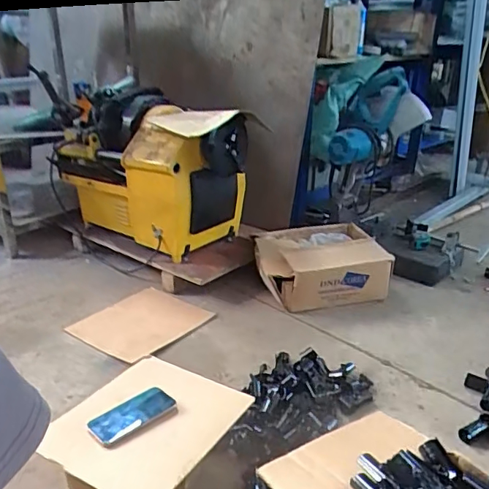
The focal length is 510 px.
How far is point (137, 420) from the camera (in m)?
0.882
